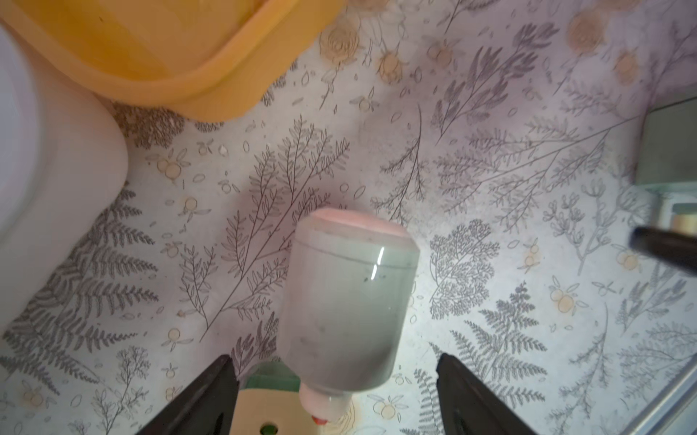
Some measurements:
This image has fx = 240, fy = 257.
Find the depth of the spot at column 288, row 106. Reply in plain English. Depth: 165 millimetres.
Please report the distance between the lens and the spot at column 203, row 241. Reply in plain English. 169 millimetres.
Q: distance between the spot at column 140, row 133 and the spot at column 203, row 241? Reply in plain English. About 78 millimetres, straight-line.
How far do you reckon the spot at column 312, row 44 is from the spot at column 598, row 289? Reply in plain English. 261 millimetres or so.
how far is it the spot at column 288, row 106 to the spot at column 543, row 235
Reply in plain English. Best guess: 201 millimetres.
